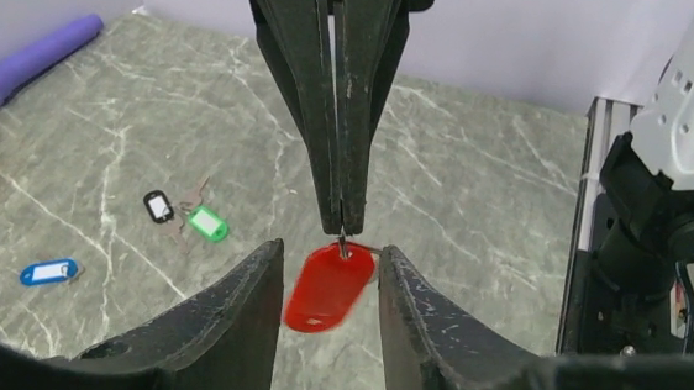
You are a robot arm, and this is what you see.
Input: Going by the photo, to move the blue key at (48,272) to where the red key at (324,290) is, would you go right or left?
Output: right
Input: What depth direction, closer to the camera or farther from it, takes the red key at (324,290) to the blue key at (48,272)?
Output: farther
